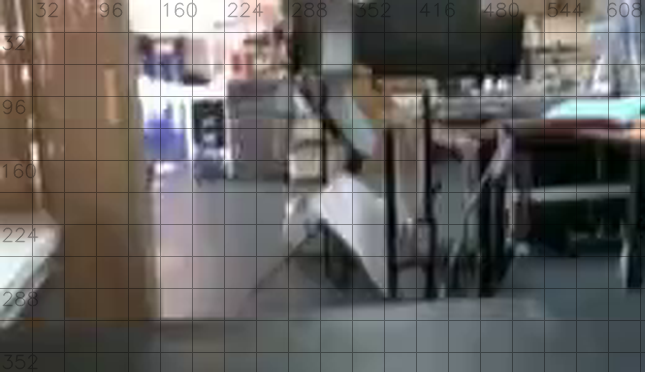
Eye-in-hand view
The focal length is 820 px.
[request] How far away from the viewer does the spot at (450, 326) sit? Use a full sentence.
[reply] The distance between the lens and the spot at (450, 326) is 2.2ft.
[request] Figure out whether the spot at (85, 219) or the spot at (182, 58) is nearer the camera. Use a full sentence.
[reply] Between the spot at (182, 58) and the spot at (85, 219), the one closer to the camera is the spot at (85, 219).
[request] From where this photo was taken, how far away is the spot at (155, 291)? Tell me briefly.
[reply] Measured from the camera, the spot at (155, 291) is 3.8ft away.
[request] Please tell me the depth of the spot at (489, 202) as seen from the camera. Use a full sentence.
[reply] The spot at (489, 202) has a depth from the camera of 8.1ft.
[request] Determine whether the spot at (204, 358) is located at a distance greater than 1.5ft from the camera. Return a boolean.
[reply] True
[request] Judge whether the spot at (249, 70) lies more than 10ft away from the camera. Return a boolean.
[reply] True
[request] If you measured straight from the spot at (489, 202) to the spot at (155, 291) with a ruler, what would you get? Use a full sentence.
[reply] From the spot at (489, 202) to the spot at (155, 291) it is 4.9ft.
